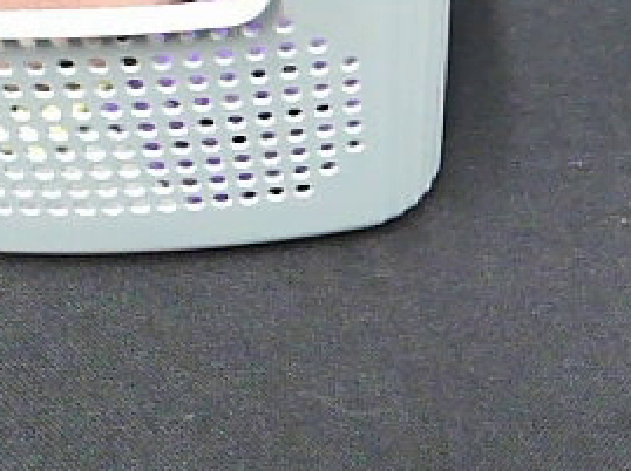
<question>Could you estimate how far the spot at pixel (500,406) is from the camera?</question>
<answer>about 39.2 cm</answer>
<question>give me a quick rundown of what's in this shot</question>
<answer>A pale grey-blue container with rows of small holes sits on a dark, fabric-like surface, and only part of it is in frame. Hints of purple and yellow show through some of the holes, and there's a white-edged shape with a pinkish area at the top left.</answer>
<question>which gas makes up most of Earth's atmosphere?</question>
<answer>Nitrogen</answer>
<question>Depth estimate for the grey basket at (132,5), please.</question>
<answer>about 35.4 cm</answer>
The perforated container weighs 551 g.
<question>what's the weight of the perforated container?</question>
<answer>It weighs 551 g.</answer>
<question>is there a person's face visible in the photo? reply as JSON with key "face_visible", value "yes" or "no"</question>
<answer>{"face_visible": "no"}</answer>
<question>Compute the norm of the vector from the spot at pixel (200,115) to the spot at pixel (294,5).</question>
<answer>about 5.6 cm</answer>
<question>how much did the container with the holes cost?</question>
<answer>I can't tell its price from a photo.</answer>
